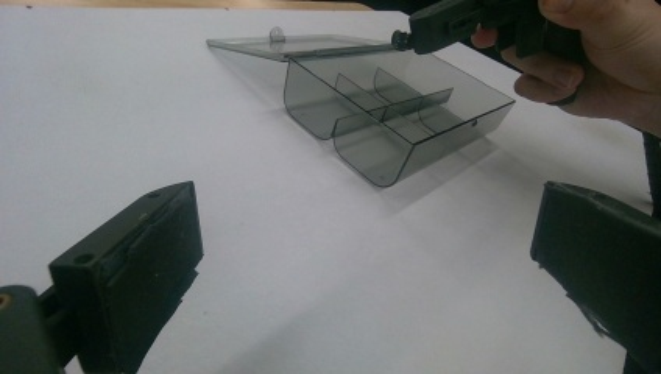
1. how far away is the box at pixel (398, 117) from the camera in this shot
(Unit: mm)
307 mm
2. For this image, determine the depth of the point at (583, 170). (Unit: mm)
351 mm
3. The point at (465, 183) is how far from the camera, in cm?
27.4 cm
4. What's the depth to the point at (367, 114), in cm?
22.1 cm
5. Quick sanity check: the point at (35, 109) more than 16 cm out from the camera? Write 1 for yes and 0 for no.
1
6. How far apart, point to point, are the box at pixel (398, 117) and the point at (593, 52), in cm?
14.3 cm
